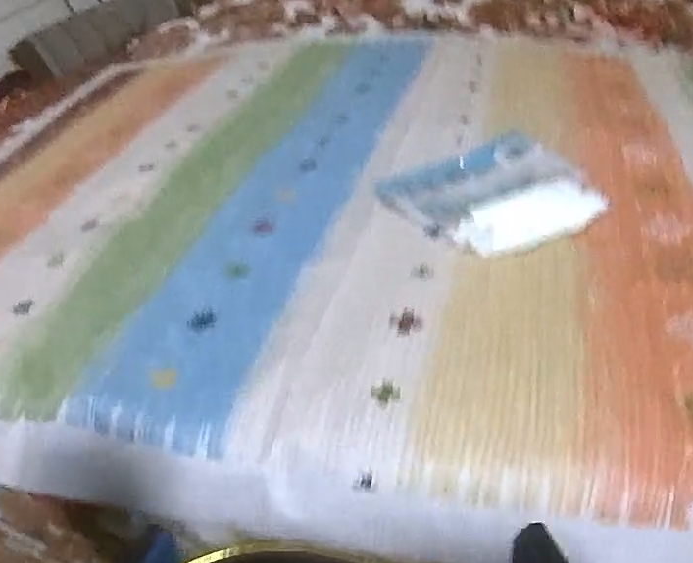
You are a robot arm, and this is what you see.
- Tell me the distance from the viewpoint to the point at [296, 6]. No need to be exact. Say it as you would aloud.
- one hundred seventeen centimetres
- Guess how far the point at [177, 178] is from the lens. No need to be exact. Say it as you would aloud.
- sixty-two centimetres
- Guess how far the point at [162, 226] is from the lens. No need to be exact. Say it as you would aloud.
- fifty-four centimetres
